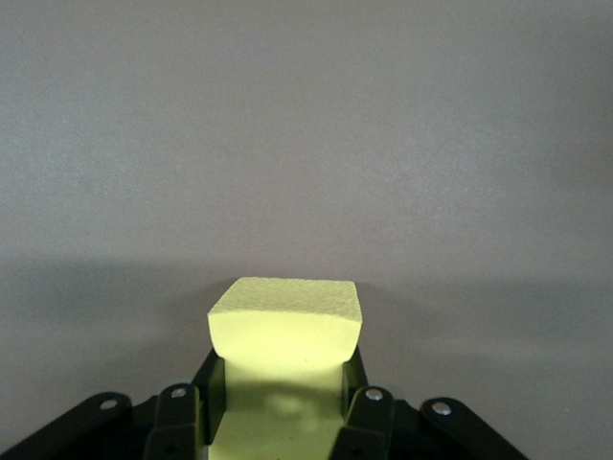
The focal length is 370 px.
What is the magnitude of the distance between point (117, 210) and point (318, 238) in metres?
0.110

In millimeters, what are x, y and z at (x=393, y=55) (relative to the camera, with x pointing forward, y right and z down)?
(202, 46, -98)

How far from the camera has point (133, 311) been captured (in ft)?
0.660

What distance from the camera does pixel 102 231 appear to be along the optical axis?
200mm

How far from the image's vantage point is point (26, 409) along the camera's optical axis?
7.89 inches

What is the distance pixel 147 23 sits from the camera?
0.652ft

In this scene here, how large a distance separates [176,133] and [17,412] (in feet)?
0.571

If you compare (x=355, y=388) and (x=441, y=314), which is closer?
(x=355, y=388)

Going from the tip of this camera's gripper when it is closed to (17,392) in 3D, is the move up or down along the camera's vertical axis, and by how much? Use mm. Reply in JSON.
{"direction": "down", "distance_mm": 24}

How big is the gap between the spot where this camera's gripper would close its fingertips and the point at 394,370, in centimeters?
7.2

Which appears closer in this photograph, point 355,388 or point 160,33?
point 355,388

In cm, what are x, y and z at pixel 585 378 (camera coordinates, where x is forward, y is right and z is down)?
(20.8, 15.6, 8.1)

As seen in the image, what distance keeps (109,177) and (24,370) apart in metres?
0.115

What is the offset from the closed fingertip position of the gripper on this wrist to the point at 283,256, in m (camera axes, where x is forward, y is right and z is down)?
(0.038, -0.004, -0.050)

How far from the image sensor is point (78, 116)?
0.199 m

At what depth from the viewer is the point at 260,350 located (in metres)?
0.139

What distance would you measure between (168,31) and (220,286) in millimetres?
141

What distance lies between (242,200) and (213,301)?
5.7 cm

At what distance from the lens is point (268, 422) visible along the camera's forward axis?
0.142 metres

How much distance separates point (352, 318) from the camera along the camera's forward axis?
0.453ft

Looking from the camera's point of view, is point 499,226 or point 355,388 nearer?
point 355,388

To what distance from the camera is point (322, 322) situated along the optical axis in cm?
13.7

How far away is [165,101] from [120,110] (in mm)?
25

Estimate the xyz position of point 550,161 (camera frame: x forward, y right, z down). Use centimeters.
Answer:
(20.5, 13.4, -4.0)

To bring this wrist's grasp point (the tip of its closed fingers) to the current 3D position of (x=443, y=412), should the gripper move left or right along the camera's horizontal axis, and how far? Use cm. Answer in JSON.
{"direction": "right", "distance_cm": 4.9}
